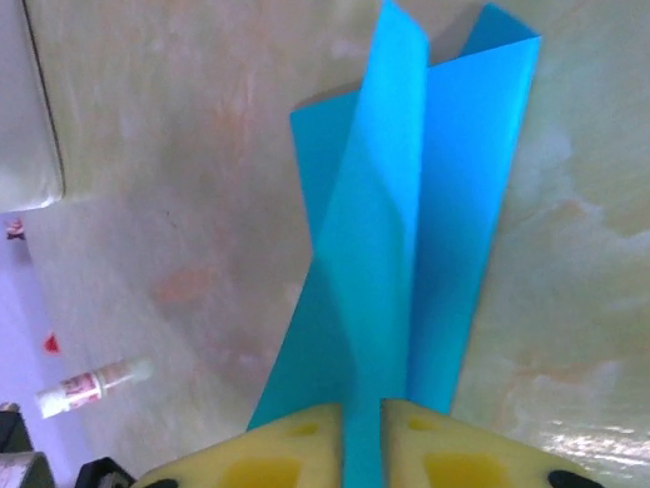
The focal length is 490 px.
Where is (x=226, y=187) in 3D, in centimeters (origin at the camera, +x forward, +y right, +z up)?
(20.0, -4.0, 2.3)

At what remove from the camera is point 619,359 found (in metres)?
0.092

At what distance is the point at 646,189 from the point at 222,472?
0.083m

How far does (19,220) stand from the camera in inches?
29.19

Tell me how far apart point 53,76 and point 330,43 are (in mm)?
323

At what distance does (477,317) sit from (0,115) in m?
0.406

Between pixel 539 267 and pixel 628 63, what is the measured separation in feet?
0.140

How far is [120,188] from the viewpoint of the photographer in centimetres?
30.5

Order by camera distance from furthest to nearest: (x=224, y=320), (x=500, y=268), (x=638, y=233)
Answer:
(x=224, y=320)
(x=500, y=268)
(x=638, y=233)

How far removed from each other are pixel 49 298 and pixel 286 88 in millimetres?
573

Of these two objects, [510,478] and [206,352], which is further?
[206,352]

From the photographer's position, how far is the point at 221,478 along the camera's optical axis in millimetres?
68

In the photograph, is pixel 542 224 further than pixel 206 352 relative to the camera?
No

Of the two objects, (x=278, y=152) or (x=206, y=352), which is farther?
(x=206, y=352)

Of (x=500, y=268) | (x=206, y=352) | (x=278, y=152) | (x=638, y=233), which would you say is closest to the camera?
(x=638, y=233)

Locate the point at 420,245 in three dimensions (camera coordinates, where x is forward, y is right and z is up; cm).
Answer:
(11.6, 2.3, 0.0)

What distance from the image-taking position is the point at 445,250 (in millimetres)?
113

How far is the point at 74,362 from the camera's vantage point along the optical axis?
58.0cm

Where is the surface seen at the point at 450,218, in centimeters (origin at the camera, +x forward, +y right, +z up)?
(11.0, 2.9, 0.6)

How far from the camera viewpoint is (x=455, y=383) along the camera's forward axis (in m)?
0.126

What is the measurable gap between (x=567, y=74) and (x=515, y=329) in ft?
0.183

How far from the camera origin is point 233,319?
0.731ft

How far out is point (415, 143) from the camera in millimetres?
109
